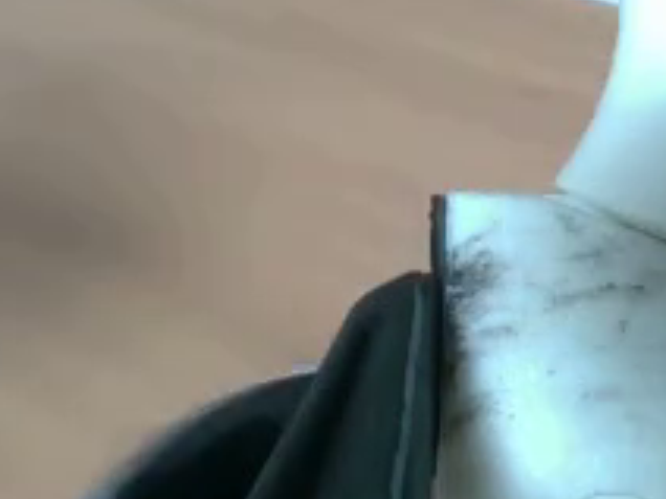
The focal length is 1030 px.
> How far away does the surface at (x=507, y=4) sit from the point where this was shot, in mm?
730mm
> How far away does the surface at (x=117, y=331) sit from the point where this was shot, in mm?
628mm
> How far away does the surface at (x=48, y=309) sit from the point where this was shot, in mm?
657mm
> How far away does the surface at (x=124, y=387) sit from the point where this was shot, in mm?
593mm
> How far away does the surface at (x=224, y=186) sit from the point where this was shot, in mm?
702mm
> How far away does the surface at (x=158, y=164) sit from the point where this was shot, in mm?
736mm
